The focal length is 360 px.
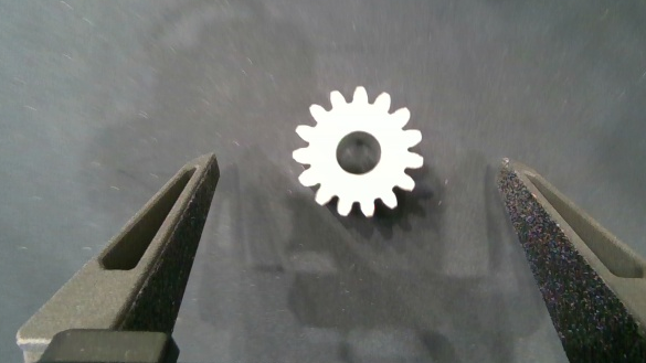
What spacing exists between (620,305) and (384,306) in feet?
0.267

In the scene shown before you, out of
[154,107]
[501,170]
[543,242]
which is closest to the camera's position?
[543,242]

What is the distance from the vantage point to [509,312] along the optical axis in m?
0.137

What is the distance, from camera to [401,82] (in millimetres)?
142

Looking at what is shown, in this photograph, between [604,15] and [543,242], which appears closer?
[543,242]

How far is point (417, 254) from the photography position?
0.139 m

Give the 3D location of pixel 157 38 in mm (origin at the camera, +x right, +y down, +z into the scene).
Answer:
(-68, -59, 146)

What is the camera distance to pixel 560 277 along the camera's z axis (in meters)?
0.089

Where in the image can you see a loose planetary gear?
(359, 151)

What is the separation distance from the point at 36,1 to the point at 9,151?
0.064 m

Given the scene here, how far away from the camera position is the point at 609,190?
0.138 m

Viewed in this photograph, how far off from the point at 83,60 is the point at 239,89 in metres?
0.067

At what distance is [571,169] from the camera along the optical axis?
138mm

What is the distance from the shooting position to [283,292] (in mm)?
141

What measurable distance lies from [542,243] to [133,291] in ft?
0.332

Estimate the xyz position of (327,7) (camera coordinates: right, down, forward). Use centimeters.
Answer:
(0.2, -7.1, 14.4)

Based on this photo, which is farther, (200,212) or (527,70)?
(527,70)

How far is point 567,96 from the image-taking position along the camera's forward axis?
0.139m
